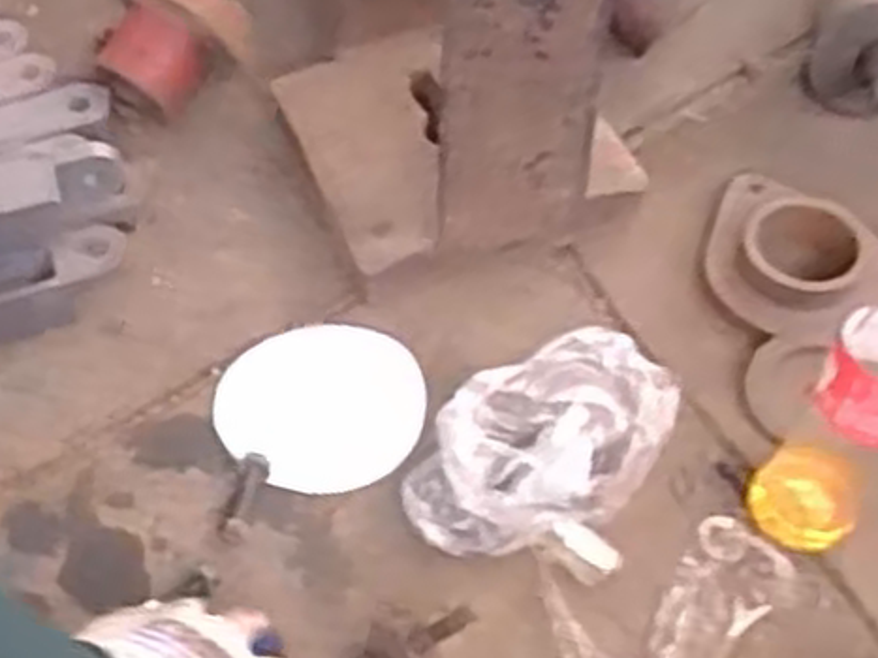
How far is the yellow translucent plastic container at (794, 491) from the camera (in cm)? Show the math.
Edges: (743, 498), (859, 498)
Actual size ≈ 6.8 cm
Apparent size = 859 − 743 = 116 px
Focal length ≈ 1370 px
Depth = focal length × actual size ÷ apparent size = 1370 × 6.8 ÷ 116 = 80.3 cm
